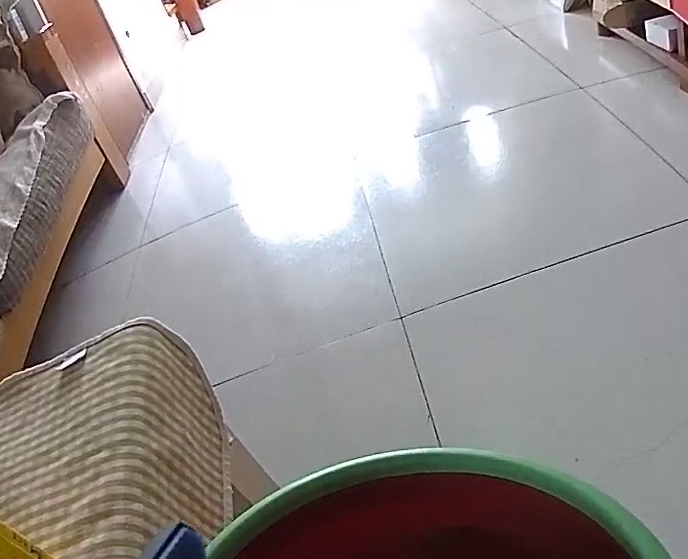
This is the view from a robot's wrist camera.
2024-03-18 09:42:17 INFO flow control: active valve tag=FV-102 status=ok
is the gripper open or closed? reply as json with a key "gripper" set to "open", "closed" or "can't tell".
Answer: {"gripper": "can't tell"}
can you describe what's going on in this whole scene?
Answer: it's an indoor room with a shiny tiled floor and bright light reflecting off it. there's a wooden-framed seat with a grey cushion on the left, a checked cloth-covered item in front of it, and a round container at the bottom. some furniture is partly visible at the top right.
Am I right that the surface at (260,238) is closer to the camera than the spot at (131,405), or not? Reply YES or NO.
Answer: NO
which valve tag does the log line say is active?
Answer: the active valve tag is FV-102.
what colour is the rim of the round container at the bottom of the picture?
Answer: green
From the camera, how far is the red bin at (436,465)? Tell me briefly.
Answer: 298 mm.
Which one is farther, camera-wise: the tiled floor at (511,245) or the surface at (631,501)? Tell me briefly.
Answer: Farther: the tiled floor at (511,245)
